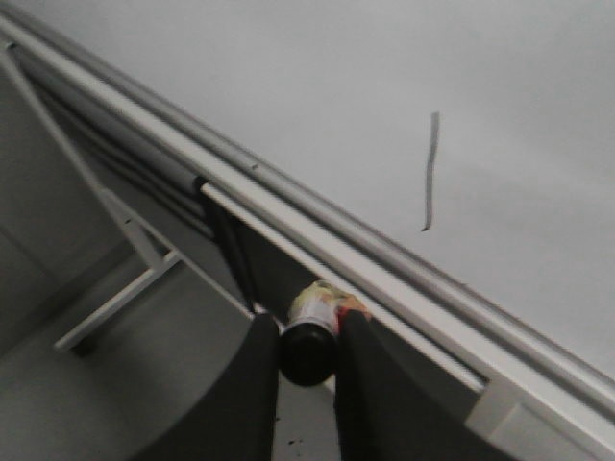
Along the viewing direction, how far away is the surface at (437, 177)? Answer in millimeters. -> The depth is 206 mm.
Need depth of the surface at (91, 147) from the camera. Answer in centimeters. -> Roughly 65.3 cm.
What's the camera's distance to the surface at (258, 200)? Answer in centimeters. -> About 36.9 cm.
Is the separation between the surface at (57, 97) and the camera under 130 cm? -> yes
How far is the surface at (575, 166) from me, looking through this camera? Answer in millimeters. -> 157 mm, roughly.
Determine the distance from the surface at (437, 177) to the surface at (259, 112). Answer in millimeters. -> ~120 mm
